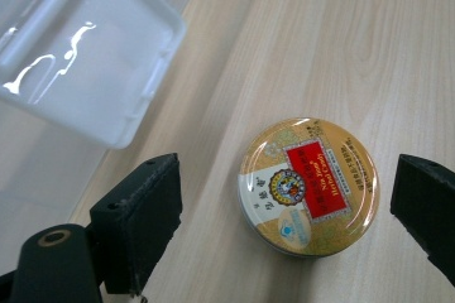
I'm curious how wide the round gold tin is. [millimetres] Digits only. 68
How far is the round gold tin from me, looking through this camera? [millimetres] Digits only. 133
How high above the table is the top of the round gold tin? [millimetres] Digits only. 24
